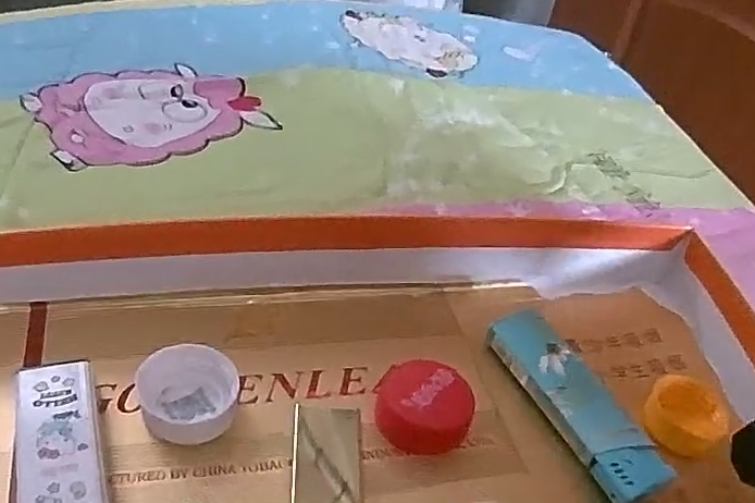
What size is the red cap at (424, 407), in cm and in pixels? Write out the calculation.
True size ≈ 3.0 cm
Edge pixels: (375, 407), (474, 407)
Apparent size = 474 - 375 = 99 px
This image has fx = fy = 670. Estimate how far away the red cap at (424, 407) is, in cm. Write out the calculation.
Distance = focal length * true size / apparent size = 670 * 3.0 / 99 = 20.3 cm
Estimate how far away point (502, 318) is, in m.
0.244
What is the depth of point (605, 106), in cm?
41.4
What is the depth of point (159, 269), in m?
0.217
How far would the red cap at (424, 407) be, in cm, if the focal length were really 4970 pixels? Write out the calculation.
Distance = focal length * true size / apparent size = 4970 * 3.0 / 99 = 150.6 cm
